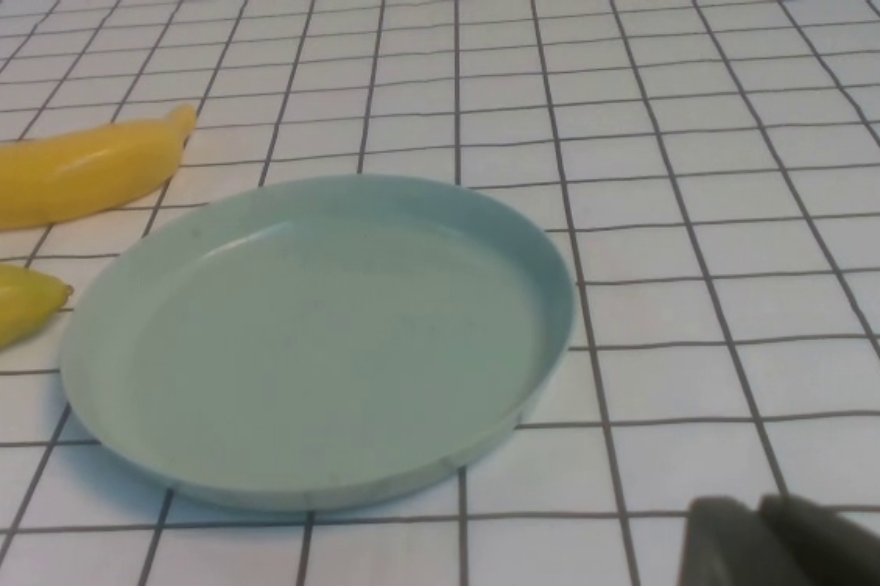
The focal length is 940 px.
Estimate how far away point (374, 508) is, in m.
0.305
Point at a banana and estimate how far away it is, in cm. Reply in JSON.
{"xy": [63, 178], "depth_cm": 44.6}
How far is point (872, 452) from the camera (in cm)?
30.5
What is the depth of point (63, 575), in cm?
29.7
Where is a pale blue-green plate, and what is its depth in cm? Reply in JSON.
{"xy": [315, 343], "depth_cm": 37.0}
